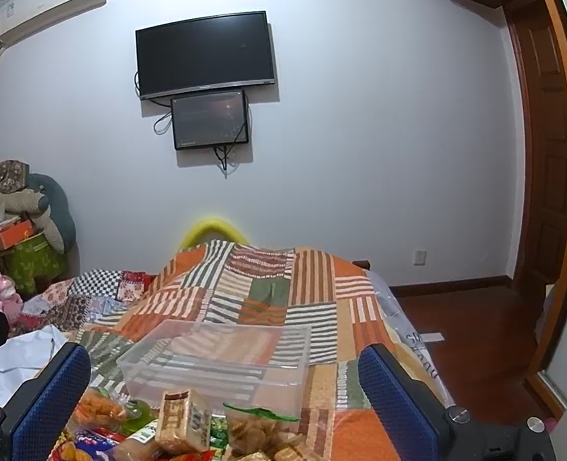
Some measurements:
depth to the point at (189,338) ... 0.52 metres.
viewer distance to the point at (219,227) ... 1.74 metres.
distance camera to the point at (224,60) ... 1.47 metres.
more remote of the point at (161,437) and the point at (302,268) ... The point at (302,268).
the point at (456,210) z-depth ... 1.84 metres.
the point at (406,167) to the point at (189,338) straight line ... 1.62 metres.
